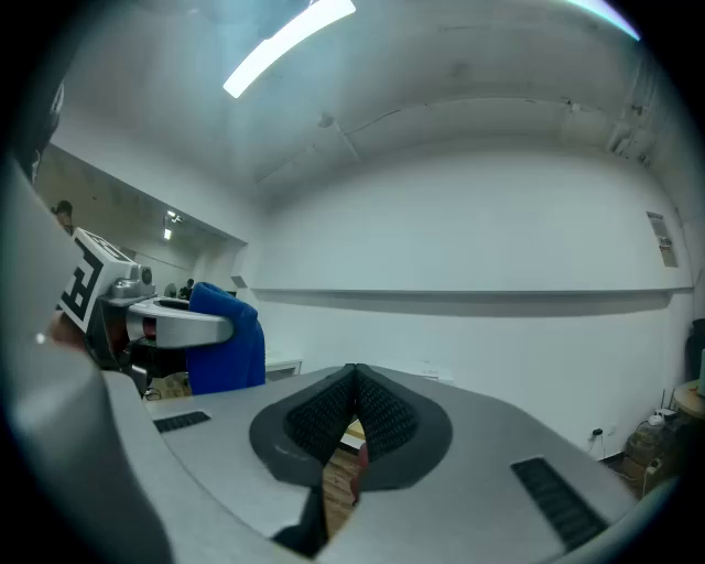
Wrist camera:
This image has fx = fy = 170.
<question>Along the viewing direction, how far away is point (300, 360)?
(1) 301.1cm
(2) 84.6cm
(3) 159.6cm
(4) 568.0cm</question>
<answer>(3)</answer>
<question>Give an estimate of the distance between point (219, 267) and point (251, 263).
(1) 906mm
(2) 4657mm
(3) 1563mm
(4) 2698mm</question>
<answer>(3)</answer>
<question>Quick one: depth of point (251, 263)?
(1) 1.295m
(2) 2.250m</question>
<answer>(2)</answer>
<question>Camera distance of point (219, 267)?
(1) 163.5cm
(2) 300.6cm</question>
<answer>(2)</answer>
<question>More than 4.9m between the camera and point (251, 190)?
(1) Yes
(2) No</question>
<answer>(2)</answer>
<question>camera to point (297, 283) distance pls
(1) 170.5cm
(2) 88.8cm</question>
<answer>(1)</answer>
